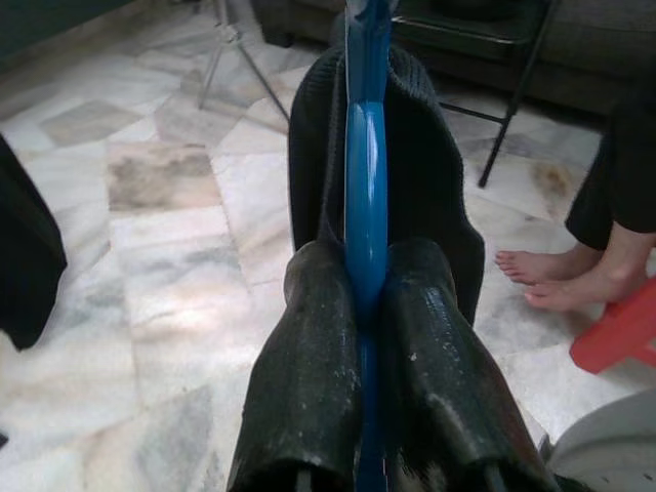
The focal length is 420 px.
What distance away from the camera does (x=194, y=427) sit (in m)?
0.787

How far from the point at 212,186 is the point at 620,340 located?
1.046 m

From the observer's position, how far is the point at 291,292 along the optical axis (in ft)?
0.258

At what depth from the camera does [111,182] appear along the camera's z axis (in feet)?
3.990

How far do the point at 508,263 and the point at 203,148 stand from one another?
0.961 metres

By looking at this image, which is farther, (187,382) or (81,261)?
(81,261)

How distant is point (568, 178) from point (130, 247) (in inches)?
49.66

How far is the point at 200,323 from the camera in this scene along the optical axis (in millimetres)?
922

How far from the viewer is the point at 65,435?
2.547ft

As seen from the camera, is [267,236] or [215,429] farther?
[267,236]

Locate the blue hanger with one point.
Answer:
[368, 155]

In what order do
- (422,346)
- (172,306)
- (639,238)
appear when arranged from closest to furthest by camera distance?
1. (422,346)
2. (639,238)
3. (172,306)

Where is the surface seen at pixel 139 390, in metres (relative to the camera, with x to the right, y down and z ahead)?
(-0.384, 0.286, 0.828)

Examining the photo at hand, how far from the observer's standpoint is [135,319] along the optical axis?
0.927 metres

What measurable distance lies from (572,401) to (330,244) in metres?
0.933

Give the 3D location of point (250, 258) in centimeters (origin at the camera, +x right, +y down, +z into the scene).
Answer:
(-20.2, 3.0, 103.6)

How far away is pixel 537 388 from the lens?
0.841 metres

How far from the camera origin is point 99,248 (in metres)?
1.056
